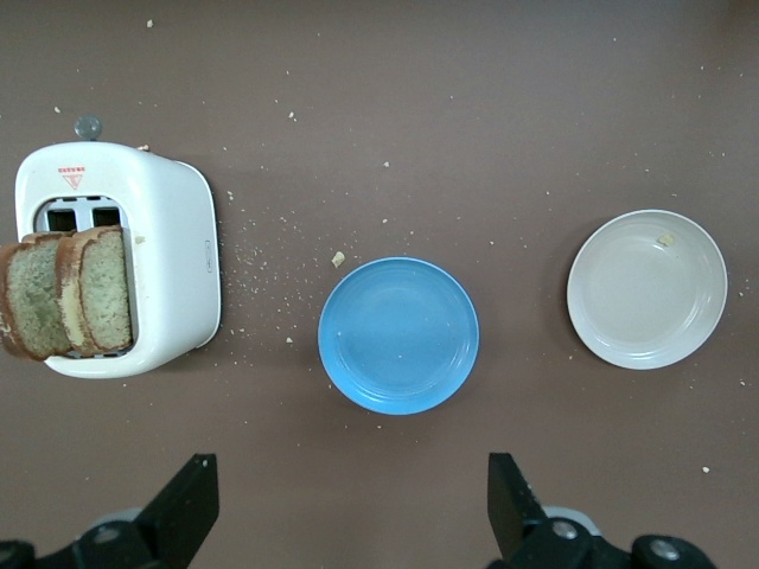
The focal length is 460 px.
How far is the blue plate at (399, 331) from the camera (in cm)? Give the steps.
True size ~ 19.8 cm
Opposite edges: (342, 392), (455, 280)
Size in the image = sqrt((455 - 342)**2 + (392 - 280)**2) = 159 px
Distance from the camera = focal length * true size / size in the image = 460 * 19.8 / 159 = 57.3 cm
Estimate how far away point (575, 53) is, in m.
0.552
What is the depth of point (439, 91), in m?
0.557
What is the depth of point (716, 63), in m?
0.553
